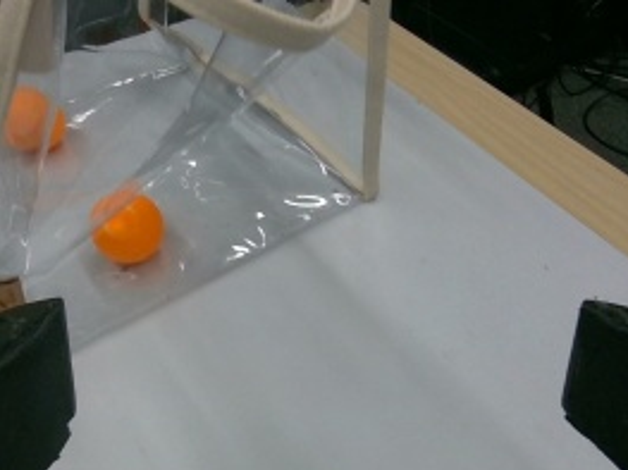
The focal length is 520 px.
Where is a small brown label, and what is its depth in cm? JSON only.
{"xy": [1, 294], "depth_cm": 23.2}
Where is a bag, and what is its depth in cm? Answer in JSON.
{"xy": [118, 139], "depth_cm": 36.9}
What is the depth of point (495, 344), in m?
0.277
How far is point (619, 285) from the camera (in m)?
0.302
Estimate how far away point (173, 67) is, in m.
0.421
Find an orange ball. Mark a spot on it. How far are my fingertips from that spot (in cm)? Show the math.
Where the fingertips would meet: at (314, 315), depth ≈ 11.2 cm
Orange ball: at (127, 232), depth ≈ 28.4 cm
Ahead = object depth − fingertip depth = 28.4 − 11.2 = 17.2 cm
Right of the fingertips ≈ -8.9 cm
Down from the fingertips ≈ -3.5 cm
Total distance = √(ahead² + right² + down²) = √(17.2² + (-8.9)² + (-3.5)²) = 19.7 cm
